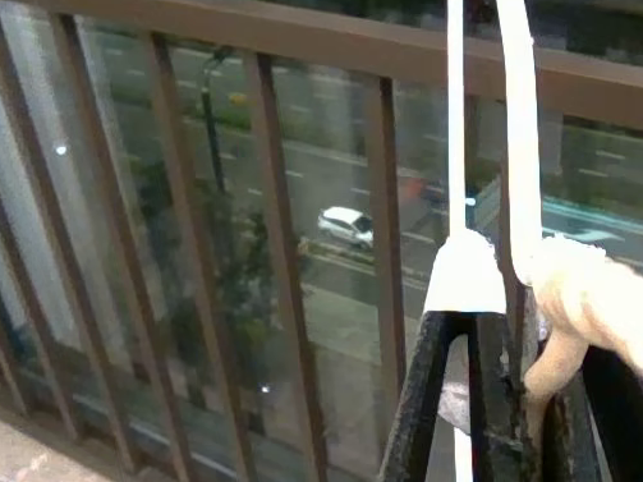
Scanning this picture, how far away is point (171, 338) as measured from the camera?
1130 mm

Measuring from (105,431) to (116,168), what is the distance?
22.22 inches

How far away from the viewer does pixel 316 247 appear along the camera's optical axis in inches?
33.59

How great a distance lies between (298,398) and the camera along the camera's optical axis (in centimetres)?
97.2

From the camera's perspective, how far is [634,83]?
1.669 ft

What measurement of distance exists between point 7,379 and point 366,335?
0.831 m

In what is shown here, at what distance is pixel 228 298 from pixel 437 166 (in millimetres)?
384

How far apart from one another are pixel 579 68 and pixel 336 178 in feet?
0.974

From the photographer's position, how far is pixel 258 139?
2.653 ft

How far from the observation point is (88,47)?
90.8 centimetres

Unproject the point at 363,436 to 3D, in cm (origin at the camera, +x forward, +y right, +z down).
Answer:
(96.6, 5.0, 23.1)

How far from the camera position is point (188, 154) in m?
0.893

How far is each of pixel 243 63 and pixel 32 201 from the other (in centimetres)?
53.7

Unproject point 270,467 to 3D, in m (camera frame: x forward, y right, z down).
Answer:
(1.145, -0.070, 0.313)

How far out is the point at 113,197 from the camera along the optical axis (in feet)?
3.337

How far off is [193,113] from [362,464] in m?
0.462

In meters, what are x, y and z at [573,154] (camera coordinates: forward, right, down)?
(0.592, 0.184, -0.064)

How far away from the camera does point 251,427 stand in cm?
112.5
